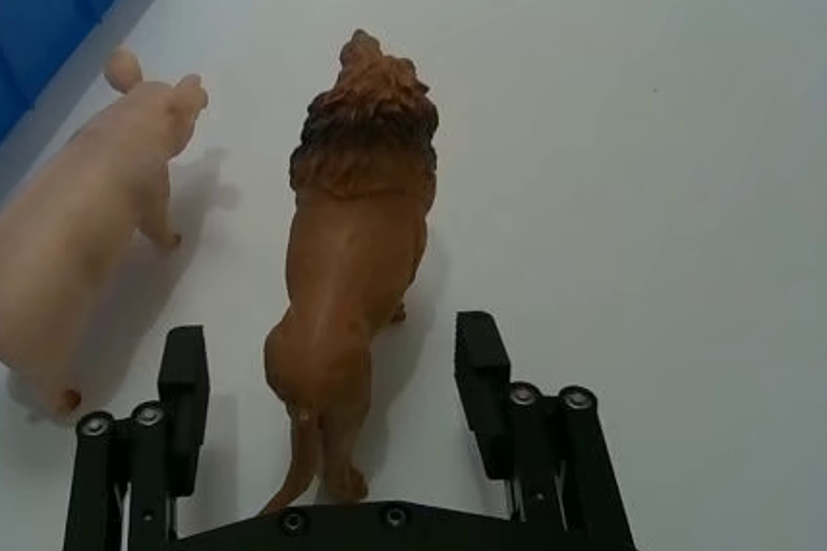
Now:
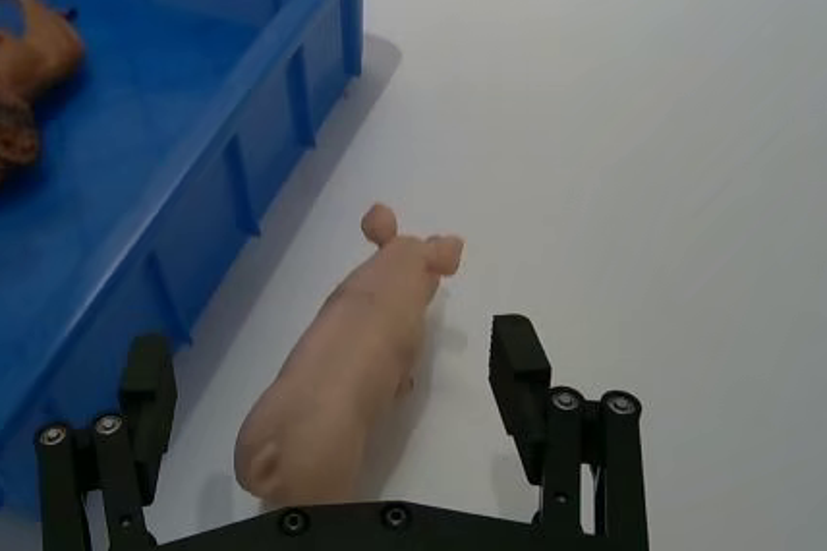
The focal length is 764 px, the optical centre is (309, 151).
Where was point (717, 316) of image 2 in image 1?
[492, 155]
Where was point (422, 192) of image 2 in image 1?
[209, 60]
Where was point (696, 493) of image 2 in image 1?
[452, 319]
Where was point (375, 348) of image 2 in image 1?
[97, 185]
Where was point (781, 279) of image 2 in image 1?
[557, 118]
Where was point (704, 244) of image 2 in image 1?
[487, 91]
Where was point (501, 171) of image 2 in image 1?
[293, 35]
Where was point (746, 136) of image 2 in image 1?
out of view
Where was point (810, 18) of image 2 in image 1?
out of view
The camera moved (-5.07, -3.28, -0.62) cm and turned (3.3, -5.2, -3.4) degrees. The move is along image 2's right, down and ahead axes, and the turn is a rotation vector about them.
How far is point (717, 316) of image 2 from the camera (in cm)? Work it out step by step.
Match in image 1: (492, 155)
Lens distortion: small
Corrected for the turn = (492, 155) rotated by (-3.3, 5.2, 3.4) degrees = (566, 213)
Disparity in x = 566 - 717 = -151 px
Pixels from centre = 566 - 309 = 257 px
Depth = (focal length * move right - pixels from centre * move ahead) / disparity = (764 * (-5.07) - 257 * (-0.62)) / (-151) = (-3873.48 - (-159.34)) / (-151) = -3714.14 / (-151) = 24.6 cm
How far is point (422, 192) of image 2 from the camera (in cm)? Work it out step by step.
Match in image 1: (209, 60)
Lens distortion: small
Corrected for the turn = (209, 60) rotated by (-3.3, 5.2, 3.4) degrees = (283, 101)
Disparity in x = 283 - 422 = -139 px
Pixels from centre = 283 - 309 = -26 px
Depth = (focal length * move right - pixels from centre * move ahead) / disparity = (764 * (-5.07) - (-26) * (-0.62)) / (-139) = (-3873.48 - 16.12) / (-139) = -3889.6 / (-139) = 28.0 cm
